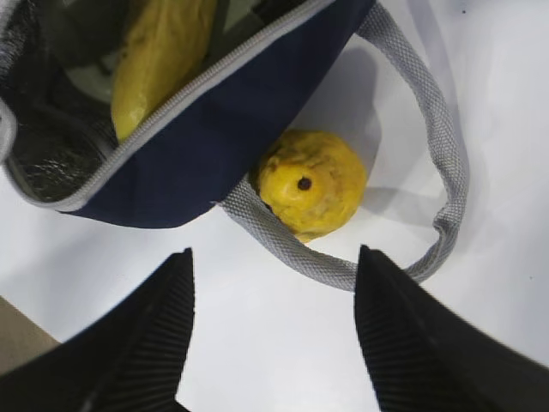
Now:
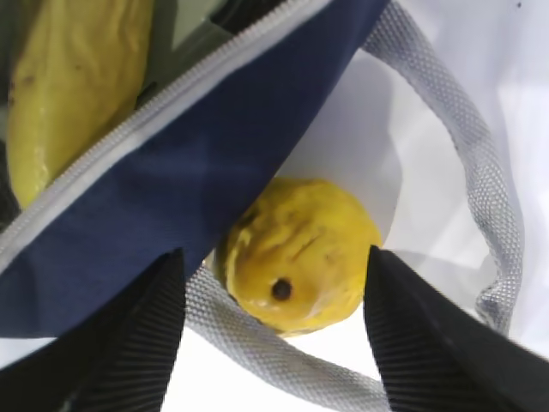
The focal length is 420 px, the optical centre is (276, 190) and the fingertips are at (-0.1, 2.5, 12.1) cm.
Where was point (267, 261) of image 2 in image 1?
[294, 166]
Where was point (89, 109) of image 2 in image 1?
[177, 62]
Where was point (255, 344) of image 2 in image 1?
[278, 235]
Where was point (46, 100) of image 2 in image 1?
[151, 54]
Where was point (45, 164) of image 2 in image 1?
[146, 97]
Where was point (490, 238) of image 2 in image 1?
[443, 173]
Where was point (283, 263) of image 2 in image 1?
[305, 168]
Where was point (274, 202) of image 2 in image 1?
[292, 140]
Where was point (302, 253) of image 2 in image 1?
[316, 166]
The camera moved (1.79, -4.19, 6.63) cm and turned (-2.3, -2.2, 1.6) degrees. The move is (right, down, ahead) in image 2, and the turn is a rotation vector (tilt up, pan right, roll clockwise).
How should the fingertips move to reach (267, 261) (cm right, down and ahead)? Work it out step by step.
In image 1: (294, 166)
Lens distortion: small
With the camera's turn undone = (294, 166) rotated by (2.3, 2.2, -1.6) degrees = (309, 148)
Disparity in y = 148 - 261 = -113 px
Pixels from centre = 148 - 190 = -42 px
Depth = (focal length × move down - pixels from centre × move ahead) / disparity = (420 × (-4.19) - (-42) × 6.63) / (-113) = (-1759.8 - (-278.46)) / (-113) = -1481.34 / (-113) = 13.1 cm
Right of the camera = (x - centre x) × depth / focal length = (267 - 276) × 13.1 / 420 = -0.3 cm
Down from the camera = (y - centre y) × depth / focal length = (261 - 190) × 13.1 / 420 = 2.2 cm
From the fingertips = (right, down, depth) - fingertips = (-0.3, 2.2, 13.1) - (-0.1, 2.5, 12.1) = (-0.2, -0.3, 1.0) cm
Would closing now pinch that exact spot? maybe
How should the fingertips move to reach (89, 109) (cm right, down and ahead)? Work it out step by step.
In image 1: (177, 62)
Lens distortion: small
With the camera's turn undone = (177, 62) rotated by (2.3, 2.2, -1.6) degrees = (189, 47)
Disparity in x = 189 - 89 = 100 px
Pixels from centre = 189 - 276 = -87 px
Depth = (focal length × move right - pixels from centre × move ahead) / disparity = (420 × 1.79 - (-87) × 6.63) / 100 = (751.8 - (-576.81)) / 100 = 1328.61 / 100 = 13.3 cm
Right of the camera = (x - centre x) × depth / focal length = (89 - 276) × 13.3 / 420 = -5.9 cm
Down from the camera = (y - centre y) × depth / focal length = (109 - 190) × 13.3 / 420 = -2.6 cm
From the fingertips = (right, down, depth) - fingertips = (-5.9, -2.6, 13.3) - (-0.1, 2.5, 12.1) = (-5.8, -5.1, 1.2) cm
Would closing now pinch that exact spot? no
